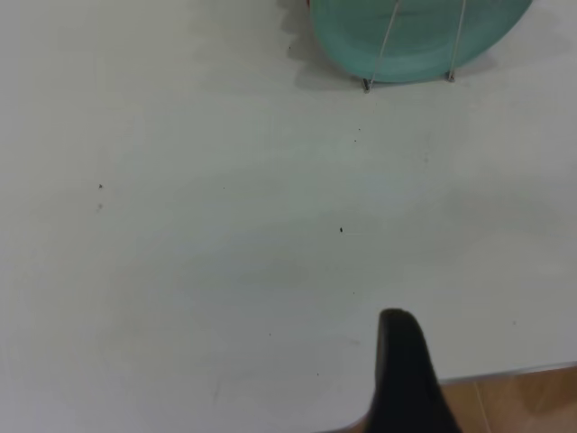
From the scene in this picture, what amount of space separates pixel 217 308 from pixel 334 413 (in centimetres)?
12.0

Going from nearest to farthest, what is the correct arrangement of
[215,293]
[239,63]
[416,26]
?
[215,293] → [416,26] → [239,63]

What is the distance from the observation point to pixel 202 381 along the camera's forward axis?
412 mm

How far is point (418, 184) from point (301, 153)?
0.108m

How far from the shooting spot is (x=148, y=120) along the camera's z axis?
52.4 cm

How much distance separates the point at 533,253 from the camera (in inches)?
17.92

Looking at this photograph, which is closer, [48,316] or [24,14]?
[48,316]

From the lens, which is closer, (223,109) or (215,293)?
(215,293)

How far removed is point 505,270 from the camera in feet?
1.473

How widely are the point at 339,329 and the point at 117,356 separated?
6.69 inches

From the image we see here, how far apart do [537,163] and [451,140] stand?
77 mm

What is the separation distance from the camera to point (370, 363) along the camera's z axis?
0.416 m

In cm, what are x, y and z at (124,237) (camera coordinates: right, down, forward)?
(-14.3, 1.2, 46.8)

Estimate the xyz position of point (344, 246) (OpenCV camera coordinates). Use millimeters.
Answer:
(42, 20, 460)

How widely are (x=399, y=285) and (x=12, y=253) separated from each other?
12.63 inches

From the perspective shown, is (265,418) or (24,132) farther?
(24,132)

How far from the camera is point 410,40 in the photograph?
51.2 cm

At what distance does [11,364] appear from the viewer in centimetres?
42.1

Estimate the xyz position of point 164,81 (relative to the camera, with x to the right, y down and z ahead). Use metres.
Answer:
(-0.128, -0.139, 0.546)

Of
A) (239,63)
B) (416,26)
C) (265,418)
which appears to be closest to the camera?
(265,418)

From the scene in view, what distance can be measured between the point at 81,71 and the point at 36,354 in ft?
0.927

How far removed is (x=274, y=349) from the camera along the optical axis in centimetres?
42.2

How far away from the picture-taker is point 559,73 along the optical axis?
54.4 centimetres
